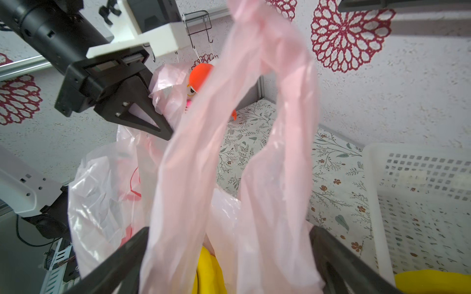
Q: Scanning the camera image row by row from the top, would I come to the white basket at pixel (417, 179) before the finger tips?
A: yes
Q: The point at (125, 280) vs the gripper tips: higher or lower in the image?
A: lower
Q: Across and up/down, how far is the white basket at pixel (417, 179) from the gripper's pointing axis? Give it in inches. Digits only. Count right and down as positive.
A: [14.8, 4.8]
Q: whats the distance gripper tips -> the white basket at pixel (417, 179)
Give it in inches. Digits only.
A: 17.7
